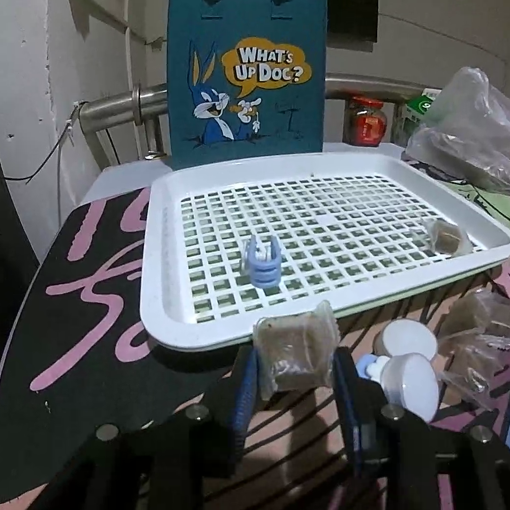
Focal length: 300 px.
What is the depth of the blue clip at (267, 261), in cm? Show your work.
Physical size: about 2.4 cm
Endpoints: (245, 261), (281, 261)
Apparent size = 281 - 245 = 36 px
Distance = focal length * physical size / apparent size = 300 * 2.4 / 36 = 20.0 cm
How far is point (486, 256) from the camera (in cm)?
20.1
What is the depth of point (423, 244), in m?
0.255
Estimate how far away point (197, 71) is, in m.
0.362
